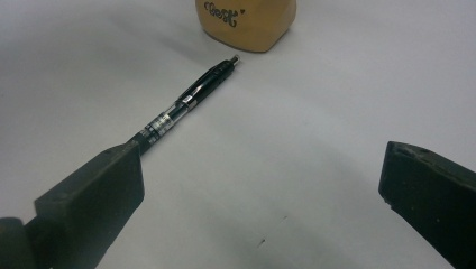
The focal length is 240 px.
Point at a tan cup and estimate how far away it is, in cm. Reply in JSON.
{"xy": [247, 24], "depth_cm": 18.1}
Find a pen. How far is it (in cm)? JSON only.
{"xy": [150, 133], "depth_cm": 15.8}
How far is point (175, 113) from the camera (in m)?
0.168
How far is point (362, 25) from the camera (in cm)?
21.7
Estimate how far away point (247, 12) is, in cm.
17.4
